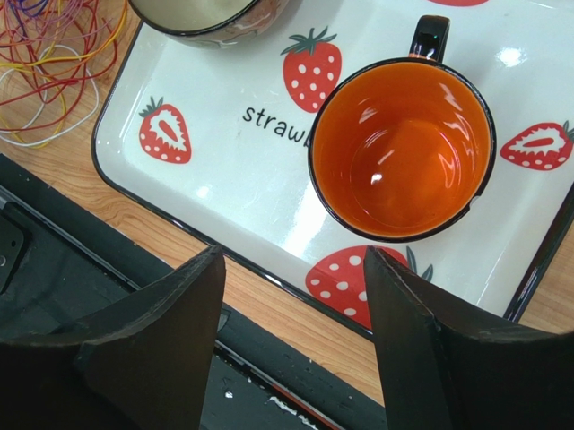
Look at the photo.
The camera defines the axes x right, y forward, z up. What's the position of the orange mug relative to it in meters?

[0.072, 0.261, 0.046]

